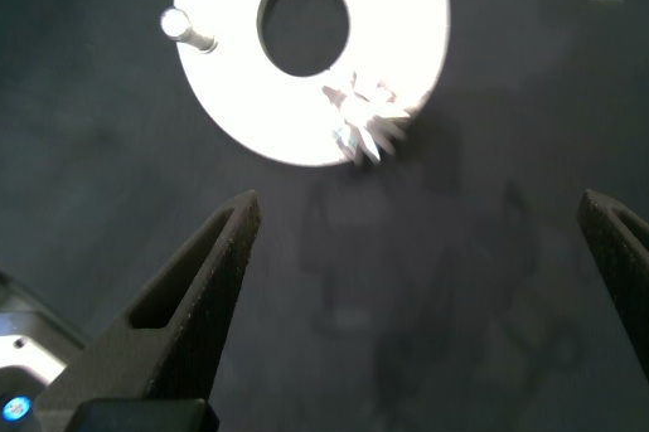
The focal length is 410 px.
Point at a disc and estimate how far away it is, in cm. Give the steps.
Location: (256, 121)
Opposite edges: (189, 80), (436, 80)
Size in the image = 436 - 189 = 247 px
Real size: about 12.5 cm
Depth = focal length * real size / size in the image = 410 * 12.5 / 247 = 20.7 cm
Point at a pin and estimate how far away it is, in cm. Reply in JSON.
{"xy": [189, 29], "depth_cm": 17.9}
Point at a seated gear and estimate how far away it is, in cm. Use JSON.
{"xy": [369, 115], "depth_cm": 18.6}
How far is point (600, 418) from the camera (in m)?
0.236
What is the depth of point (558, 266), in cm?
21.9
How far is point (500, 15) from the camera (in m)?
0.194
